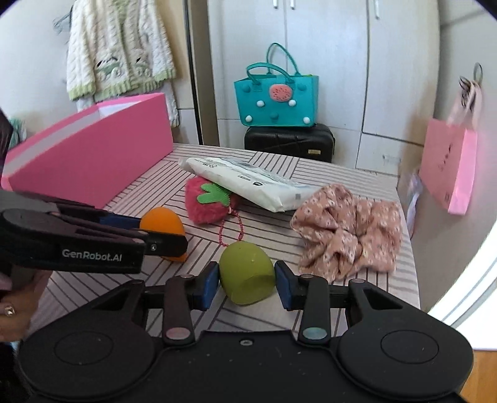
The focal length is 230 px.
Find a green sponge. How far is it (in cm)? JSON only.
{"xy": [245, 267], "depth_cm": 13.4}
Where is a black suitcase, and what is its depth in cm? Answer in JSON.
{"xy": [313, 143], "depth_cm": 78.0}
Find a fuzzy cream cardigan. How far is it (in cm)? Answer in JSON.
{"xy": [120, 50], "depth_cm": 70.5}
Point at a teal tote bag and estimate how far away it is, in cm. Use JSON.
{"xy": [282, 99], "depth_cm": 73.8}
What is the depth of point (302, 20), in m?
0.659
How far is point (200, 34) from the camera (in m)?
0.935
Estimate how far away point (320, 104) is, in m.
0.871
